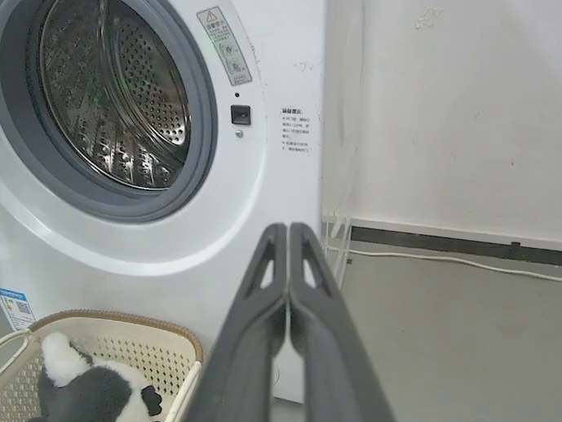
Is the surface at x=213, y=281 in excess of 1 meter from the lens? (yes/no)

No.

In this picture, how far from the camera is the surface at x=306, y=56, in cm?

38.5 centimeters.

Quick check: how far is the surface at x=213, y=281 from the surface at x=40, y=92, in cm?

39.0 centimeters.

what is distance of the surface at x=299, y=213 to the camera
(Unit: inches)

18.3 inches.

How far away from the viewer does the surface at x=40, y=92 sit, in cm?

59.8 centimeters.

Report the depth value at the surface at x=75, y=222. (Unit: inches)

23.9 inches.

